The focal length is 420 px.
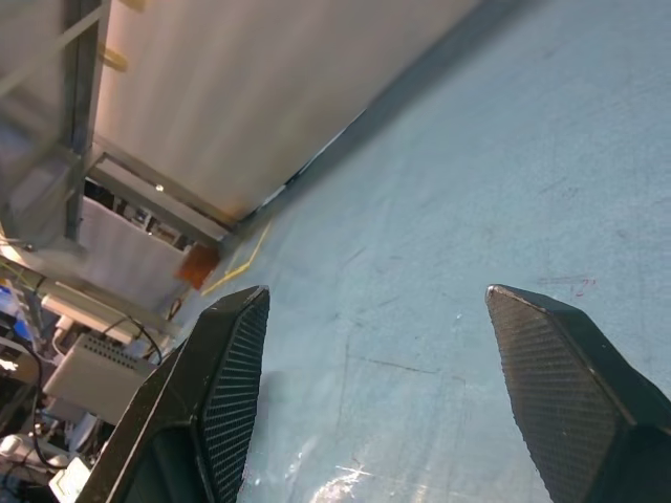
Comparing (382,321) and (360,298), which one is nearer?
(382,321)

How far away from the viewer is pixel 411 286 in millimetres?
272

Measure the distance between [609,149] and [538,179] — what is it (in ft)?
0.122

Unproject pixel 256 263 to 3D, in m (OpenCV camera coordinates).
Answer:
(-0.118, 0.016, 0.663)

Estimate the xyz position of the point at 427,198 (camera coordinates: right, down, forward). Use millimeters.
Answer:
(74, -42, 317)

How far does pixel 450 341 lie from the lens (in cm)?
21.7

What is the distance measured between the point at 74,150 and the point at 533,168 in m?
1.019

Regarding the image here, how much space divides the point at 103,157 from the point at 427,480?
3.864 feet

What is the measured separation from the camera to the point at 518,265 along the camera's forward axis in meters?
0.208

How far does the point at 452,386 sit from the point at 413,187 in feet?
0.622

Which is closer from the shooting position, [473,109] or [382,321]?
[382,321]

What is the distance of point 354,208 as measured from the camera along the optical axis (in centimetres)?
43.7

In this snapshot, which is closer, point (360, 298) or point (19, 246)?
point (360, 298)

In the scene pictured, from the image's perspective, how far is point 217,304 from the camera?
9.1 centimetres

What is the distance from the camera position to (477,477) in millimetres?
165

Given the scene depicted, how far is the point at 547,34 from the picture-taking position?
0.995 feet

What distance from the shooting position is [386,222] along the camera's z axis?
35.2cm

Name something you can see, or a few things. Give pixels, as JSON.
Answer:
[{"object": "pale wall", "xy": [262, 84]}]
